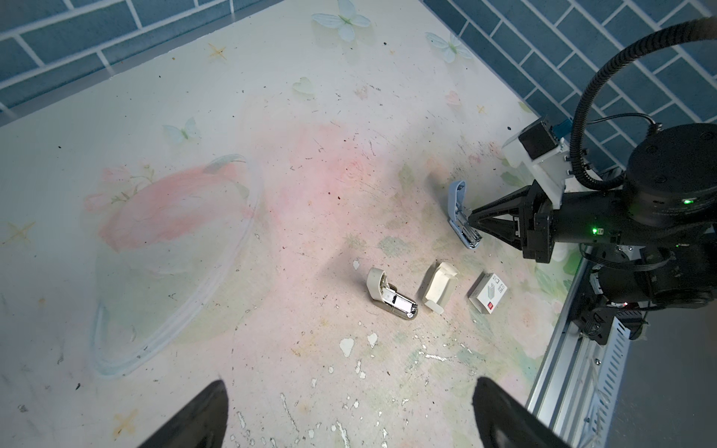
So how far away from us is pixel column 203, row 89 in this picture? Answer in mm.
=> 368 millimeters
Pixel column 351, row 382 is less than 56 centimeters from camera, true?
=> yes
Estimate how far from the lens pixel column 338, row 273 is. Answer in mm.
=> 340 millimeters
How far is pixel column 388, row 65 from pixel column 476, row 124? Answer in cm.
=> 20.3 centimeters
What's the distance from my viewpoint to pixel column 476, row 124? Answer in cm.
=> 49.8 centimeters
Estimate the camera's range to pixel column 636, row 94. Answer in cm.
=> 47.9 centimeters
